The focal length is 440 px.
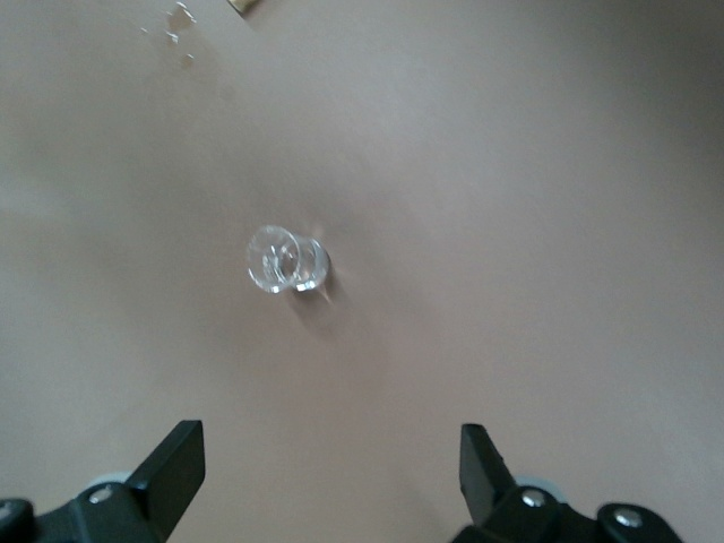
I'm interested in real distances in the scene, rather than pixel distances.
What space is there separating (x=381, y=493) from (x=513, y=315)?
0.18m

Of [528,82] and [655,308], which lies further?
[528,82]

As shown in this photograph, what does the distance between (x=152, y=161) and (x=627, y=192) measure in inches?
17.55

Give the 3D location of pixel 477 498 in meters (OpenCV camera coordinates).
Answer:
(0.033, 0.065, 0.126)

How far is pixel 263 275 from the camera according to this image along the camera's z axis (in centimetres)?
39.9

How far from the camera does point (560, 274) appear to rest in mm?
322

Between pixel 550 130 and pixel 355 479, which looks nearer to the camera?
pixel 550 130

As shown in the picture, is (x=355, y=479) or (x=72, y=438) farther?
(x=72, y=438)

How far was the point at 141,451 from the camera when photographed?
1.440 feet

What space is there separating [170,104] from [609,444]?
50.6 centimetres

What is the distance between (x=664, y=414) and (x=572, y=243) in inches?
5.14

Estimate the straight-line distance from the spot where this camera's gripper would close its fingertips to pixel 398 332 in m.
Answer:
0.20

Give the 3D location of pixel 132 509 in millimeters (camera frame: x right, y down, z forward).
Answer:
(-55, 56, 104)

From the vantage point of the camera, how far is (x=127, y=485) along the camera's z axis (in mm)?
114

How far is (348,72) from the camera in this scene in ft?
1.29

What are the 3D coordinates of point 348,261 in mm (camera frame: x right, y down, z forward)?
(-14, -10, 379)

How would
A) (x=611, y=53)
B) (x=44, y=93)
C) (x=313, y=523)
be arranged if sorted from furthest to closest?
(x=44, y=93) → (x=313, y=523) → (x=611, y=53)

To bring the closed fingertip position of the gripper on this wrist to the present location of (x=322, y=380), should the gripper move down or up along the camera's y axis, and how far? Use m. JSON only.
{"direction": "down", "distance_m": 0.033}

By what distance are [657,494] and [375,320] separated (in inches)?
9.08

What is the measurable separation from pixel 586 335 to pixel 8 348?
2.032 ft

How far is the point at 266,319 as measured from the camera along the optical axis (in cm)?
40.2

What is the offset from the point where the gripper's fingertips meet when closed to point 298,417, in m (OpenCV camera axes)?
(-0.048, 0.067, 0.221)

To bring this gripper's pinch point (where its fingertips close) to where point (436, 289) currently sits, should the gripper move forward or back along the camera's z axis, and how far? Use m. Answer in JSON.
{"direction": "forward", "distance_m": 0.188}

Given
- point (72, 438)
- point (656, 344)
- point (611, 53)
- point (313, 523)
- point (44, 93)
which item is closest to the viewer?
point (656, 344)

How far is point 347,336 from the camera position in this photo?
37.5 cm

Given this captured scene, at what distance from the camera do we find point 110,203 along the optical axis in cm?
48.0

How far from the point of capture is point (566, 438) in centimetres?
31.2
